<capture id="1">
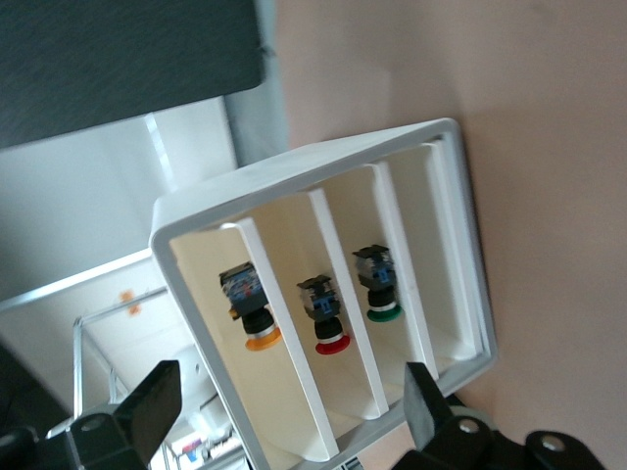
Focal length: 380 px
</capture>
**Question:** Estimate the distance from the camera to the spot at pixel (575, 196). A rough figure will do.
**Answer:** 29 centimeters.

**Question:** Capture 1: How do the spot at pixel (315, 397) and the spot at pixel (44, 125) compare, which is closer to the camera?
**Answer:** The spot at pixel (315, 397).

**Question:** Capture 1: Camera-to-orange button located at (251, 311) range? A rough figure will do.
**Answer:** 35 centimeters.

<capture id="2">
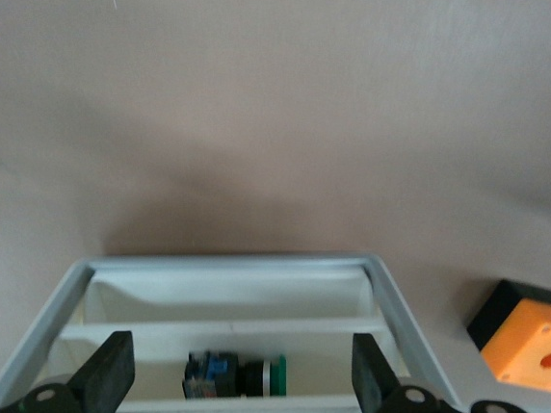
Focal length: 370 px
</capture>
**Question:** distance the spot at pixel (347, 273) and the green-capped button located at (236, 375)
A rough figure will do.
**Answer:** 13 centimeters.

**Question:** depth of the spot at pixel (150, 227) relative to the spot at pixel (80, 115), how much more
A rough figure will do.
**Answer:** 5 centimeters.

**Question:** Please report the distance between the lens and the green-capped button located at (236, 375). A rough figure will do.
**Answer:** 28 centimeters.

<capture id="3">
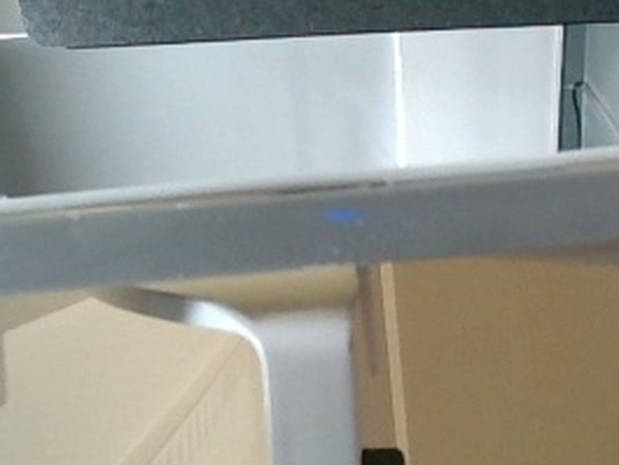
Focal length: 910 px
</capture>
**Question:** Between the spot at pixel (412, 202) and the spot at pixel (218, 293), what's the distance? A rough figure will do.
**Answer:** 3 centimeters.

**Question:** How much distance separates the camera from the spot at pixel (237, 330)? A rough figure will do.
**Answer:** 13 centimeters.

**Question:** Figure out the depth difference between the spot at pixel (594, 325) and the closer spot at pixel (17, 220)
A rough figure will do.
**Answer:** 15 centimeters.

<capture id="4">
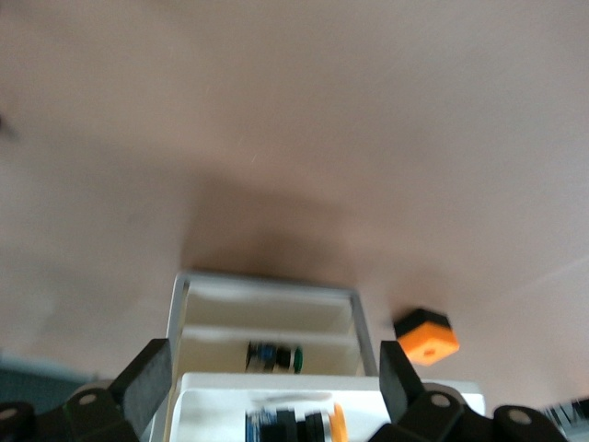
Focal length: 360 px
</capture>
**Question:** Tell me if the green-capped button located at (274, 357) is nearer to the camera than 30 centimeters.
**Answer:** No.

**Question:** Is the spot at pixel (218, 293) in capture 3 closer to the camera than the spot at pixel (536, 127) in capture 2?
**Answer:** Yes.

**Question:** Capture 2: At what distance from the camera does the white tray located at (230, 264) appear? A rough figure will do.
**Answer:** 34 centimeters.

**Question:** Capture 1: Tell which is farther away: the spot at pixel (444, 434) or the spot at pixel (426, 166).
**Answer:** The spot at pixel (426, 166).

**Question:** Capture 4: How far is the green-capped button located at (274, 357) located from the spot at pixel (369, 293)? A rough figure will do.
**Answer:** 19 centimeters.

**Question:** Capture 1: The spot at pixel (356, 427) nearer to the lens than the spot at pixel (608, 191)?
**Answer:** No.

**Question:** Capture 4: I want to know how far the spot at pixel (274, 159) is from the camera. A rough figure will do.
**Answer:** 39 centimeters.

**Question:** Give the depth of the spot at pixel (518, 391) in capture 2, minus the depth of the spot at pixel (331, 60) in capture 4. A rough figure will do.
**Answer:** 15 centimeters.

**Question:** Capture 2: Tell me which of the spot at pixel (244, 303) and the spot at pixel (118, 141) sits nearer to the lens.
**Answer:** The spot at pixel (118, 141).

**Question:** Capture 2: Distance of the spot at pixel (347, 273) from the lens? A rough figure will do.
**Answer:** 34 centimeters.

